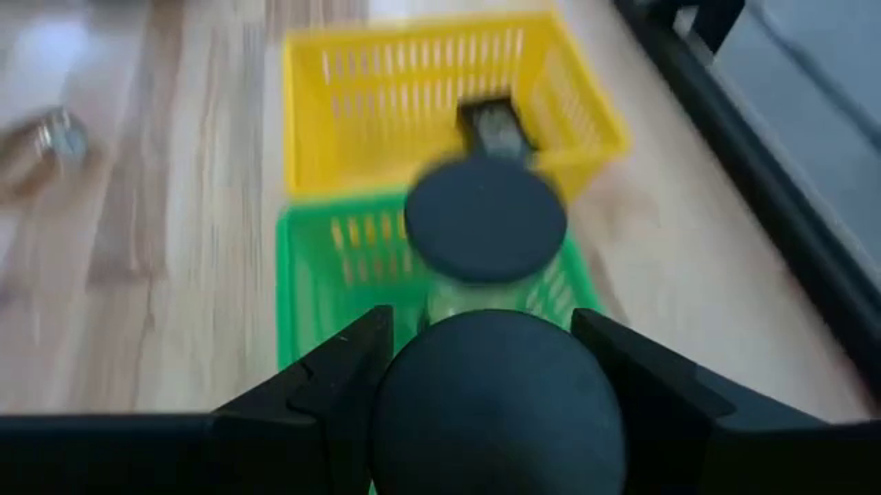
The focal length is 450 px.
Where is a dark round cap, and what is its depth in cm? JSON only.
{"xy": [485, 215], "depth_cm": 12.4}
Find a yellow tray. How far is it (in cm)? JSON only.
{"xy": [377, 80], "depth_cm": 26.2}
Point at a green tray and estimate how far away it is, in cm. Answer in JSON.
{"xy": [350, 268], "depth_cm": 20.8}
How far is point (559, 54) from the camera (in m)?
0.245
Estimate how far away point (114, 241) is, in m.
0.238
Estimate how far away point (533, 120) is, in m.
0.273
